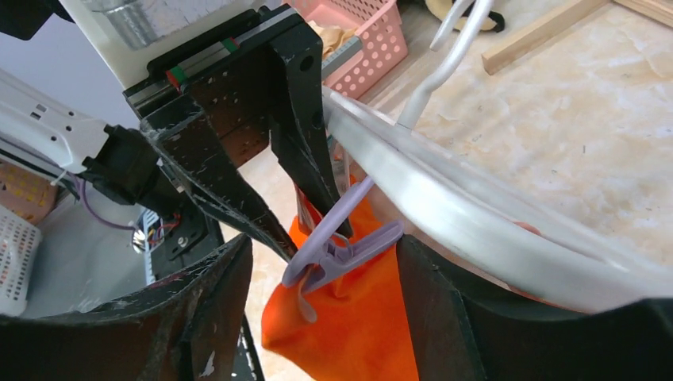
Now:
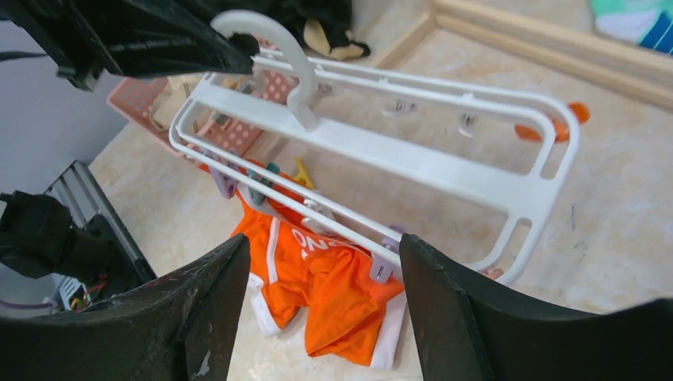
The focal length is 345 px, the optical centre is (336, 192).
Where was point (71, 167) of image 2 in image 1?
hidden
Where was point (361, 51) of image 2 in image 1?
[493, 24]
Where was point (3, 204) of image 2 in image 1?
[106, 136]
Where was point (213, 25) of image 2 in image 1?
out of view
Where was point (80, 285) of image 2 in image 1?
[158, 218]
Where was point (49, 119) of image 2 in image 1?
hidden
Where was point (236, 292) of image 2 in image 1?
on the gripper
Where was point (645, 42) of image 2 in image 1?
out of view
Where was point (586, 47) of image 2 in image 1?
out of view
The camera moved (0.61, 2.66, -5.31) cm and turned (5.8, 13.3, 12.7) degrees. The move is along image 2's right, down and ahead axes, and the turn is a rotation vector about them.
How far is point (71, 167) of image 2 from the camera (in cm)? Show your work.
In image 1: hidden, so can't triangulate
Estimated depth ≈ 69.2 cm
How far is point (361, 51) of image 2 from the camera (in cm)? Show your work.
In image 1: (493, 24)
Lens distortion: small
Without the rotation = (493, 24) rotated by (-5.8, -13.3, -12.7) degrees = (368, 55)
Parallax in x = 368 - 361 = 7 px, too small to triangulate
Estimated depth ≈ 48.7 cm
